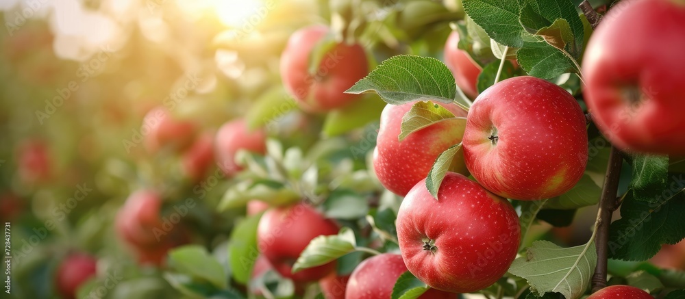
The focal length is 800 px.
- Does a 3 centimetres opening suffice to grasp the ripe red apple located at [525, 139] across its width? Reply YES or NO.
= NO
